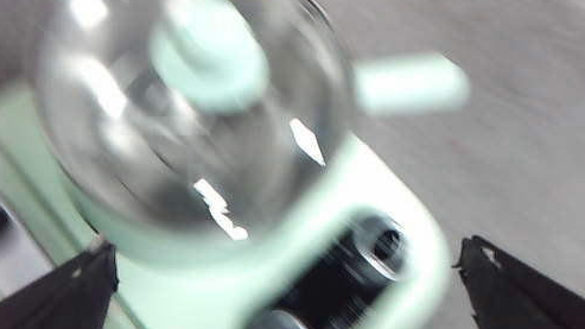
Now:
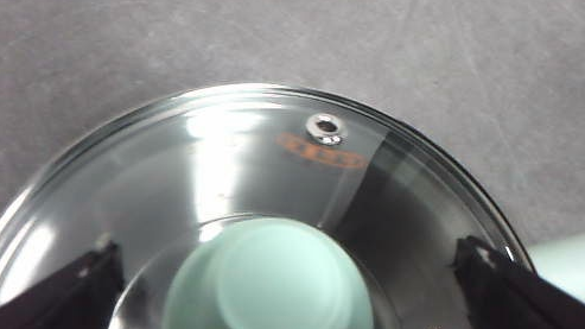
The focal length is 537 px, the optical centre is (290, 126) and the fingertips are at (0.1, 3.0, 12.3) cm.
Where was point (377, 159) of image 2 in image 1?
[275, 0]
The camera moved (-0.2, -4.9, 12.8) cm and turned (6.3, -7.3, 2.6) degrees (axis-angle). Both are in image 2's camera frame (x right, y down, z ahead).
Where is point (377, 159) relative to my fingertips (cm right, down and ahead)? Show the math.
Same point in image 1: (275, 0)
Lens distortion: small
Corrected for the turn = (275, 0) rotated by (-6.3, 7.3, -2.6) degrees = (339, 60)
Shift in y = 60 - 159 = -99 px
Pixels from centre = 60 - 126 = -66 px
Depth = (focal length * move down - pixels from centre * move ahead) / shift = (537 * (-4.9) - (-66) * 12.8) / (-99) = (-2631.3 - (-844.8)) / (-99) = -1786.5 / (-99) = 18.0 cm
Right of the camera = (x - centre x) * depth / focal length = (377 - 290) * 18.0 / 537 = 2.9 cm
Down from the camera = (y - centre y) * depth / focal length = (159 - 126) * 18.0 / 537 = 1.1 cm
Offset = (right, down, depth) - fingertips = (2.9, 1.1, 18.0) - (0.1, 3.0, 12.3) = (2.8, -1.9, 5.7) cm
Between the fingers? no
